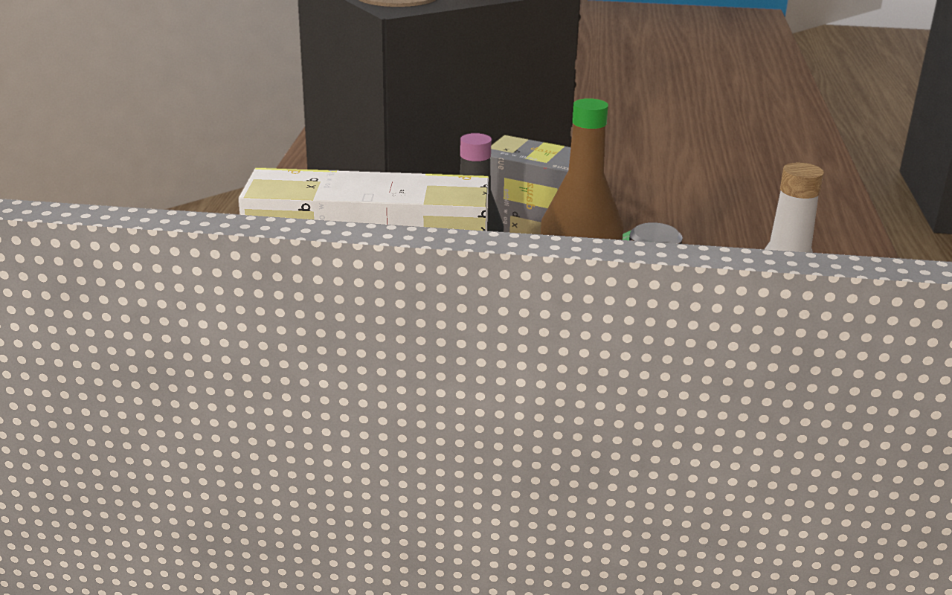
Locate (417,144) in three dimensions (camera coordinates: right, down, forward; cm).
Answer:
(-7.0, -18.5, 136.6)

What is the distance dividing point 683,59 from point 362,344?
175.3cm

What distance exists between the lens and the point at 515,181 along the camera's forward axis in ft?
4.000

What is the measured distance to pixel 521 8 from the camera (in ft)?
4.468

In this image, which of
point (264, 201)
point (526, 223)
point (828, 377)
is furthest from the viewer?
point (526, 223)

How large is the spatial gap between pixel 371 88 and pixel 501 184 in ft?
0.741

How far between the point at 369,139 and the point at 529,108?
0.211 meters

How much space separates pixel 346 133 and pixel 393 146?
0.359 feet

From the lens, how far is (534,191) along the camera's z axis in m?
1.215

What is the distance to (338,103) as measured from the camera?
1432 millimetres

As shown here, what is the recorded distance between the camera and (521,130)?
144.1cm

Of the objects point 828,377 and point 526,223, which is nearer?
point 828,377

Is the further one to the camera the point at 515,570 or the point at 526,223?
the point at 526,223

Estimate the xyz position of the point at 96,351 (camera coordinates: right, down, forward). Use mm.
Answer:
(-168, 24, 500)

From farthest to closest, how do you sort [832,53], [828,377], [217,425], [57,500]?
1. [832,53]
2. [57,500]
3. [217,425]
4. [828,377]

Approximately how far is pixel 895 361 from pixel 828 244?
102.4 centimetres

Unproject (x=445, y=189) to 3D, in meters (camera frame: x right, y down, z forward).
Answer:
(-0.023, -0.083, 0.863)

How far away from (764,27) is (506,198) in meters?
1.298

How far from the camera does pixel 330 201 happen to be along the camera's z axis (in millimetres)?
841

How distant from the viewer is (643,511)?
0.509m

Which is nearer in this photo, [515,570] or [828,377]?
[828,377]

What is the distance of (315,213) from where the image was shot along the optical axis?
846 mm

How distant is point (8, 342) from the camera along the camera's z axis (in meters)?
0.503
